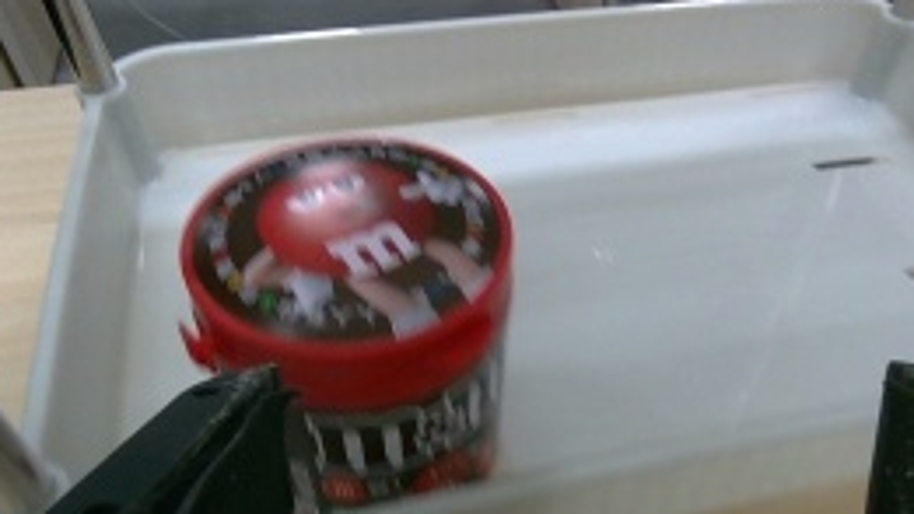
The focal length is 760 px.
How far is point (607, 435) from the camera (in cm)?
21.1
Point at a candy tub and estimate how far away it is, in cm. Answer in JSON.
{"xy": [344, 302], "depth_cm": 13.4}
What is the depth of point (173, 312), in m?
0.23
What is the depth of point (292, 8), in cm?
183.4
